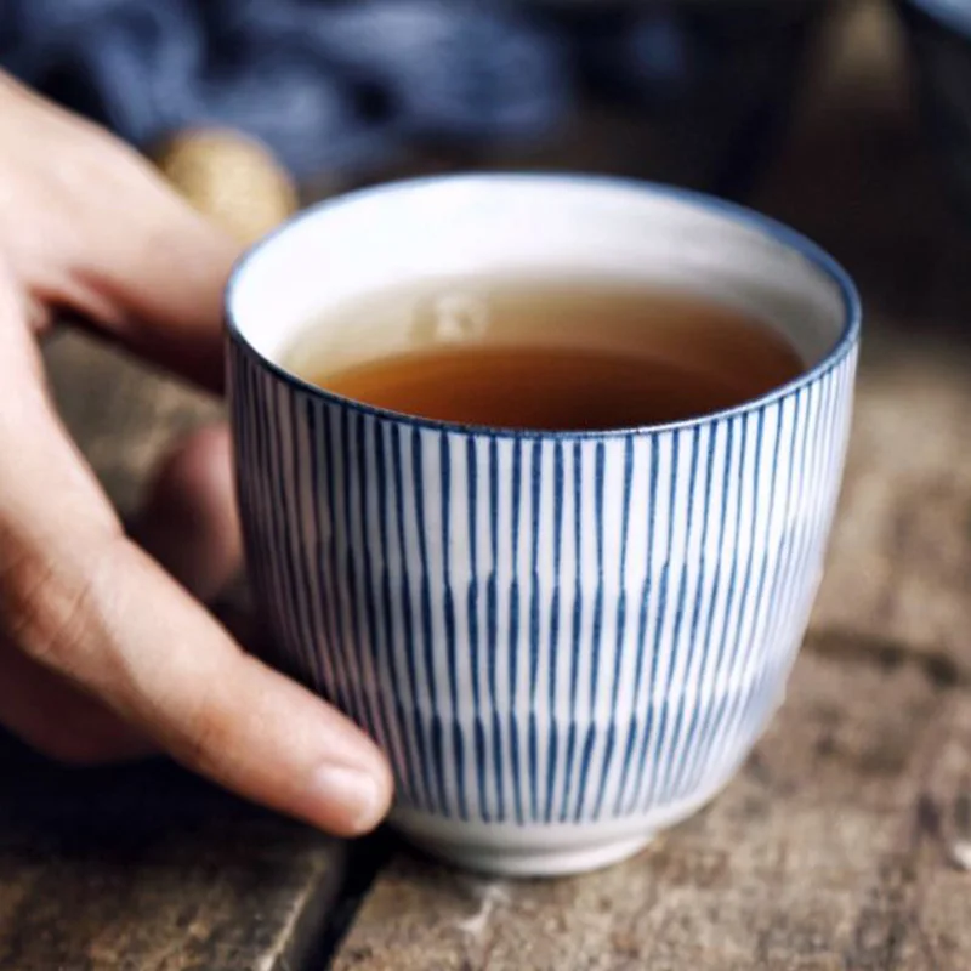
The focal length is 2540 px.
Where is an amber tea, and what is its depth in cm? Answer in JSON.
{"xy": [544, 355], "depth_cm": 36.2}
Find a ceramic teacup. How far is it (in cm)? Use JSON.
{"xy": [538, 539], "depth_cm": 30.8}
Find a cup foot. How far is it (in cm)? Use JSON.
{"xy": [534, 857], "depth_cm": 34.7}
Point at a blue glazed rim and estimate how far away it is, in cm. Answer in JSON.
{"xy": [554, 177], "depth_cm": 36.8}
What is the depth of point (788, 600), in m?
0.332
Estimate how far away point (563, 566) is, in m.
0.310
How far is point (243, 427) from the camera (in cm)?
32.8
